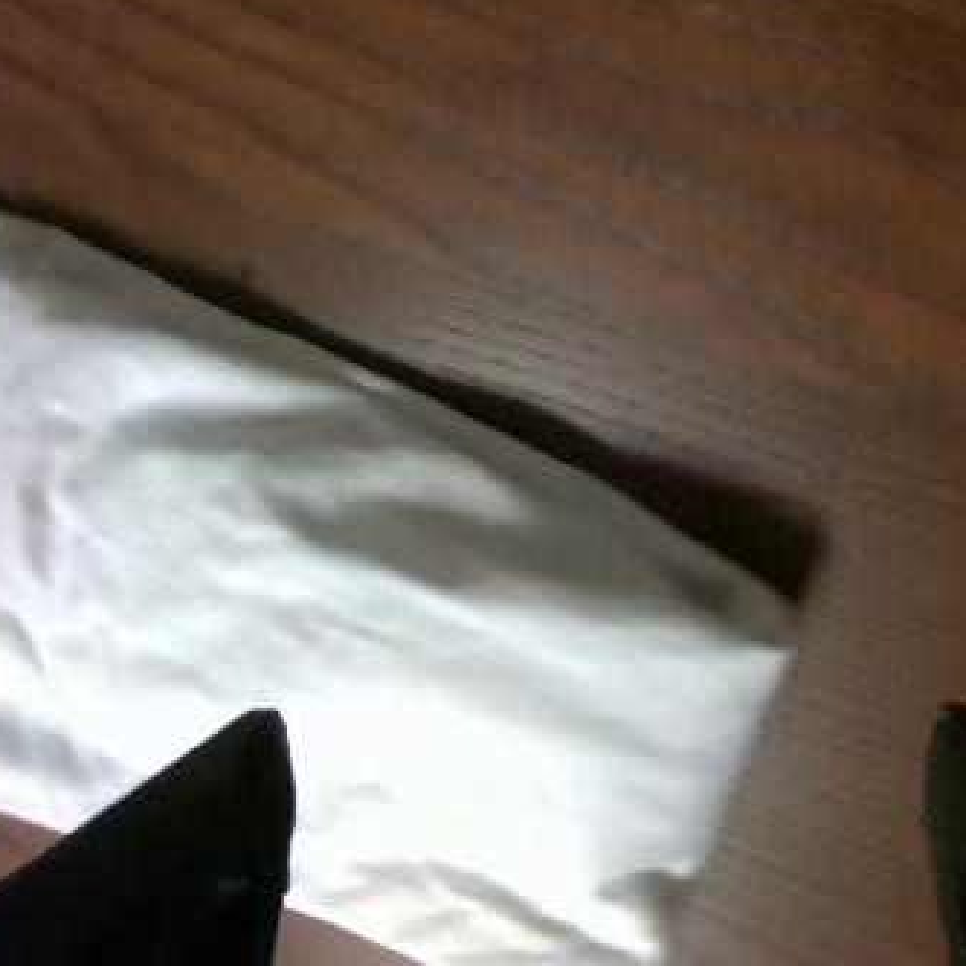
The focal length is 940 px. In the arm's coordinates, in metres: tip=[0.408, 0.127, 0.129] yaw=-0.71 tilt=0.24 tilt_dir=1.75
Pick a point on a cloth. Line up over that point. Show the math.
Cloth: at (85, 526)
Spot straight below the gripper: (715, 428)
Gap right in the picture ≈ -0.169 m
Gap up in the picture ≈ -0.034 m
Picture right, in the arm's axes = (cos(yaw), sin(yaw)) = (cos(-0.71), sin(-0.71)) = (0.758, -0.652)
Picture up, in the arm's axes = (-sin(yaw), cos(yaw)) = (0.652, 0.758)
Move = gap right × picture right + gap up × picture up = -0.169 × (0.758, -0.652) + (-0.034) × (0.652, 0.758) = (-0.150, 0.084) m
Goal = tip + move = (0.408, 0.127) + (-0.150, 0.084) = (0.258, 0.211) m
Distance to move = √((-0.150)² + 0.084²) = 0.172 m
Lined up before moving (within 0.02 m)? 0.172 ≥ 0.02, so no
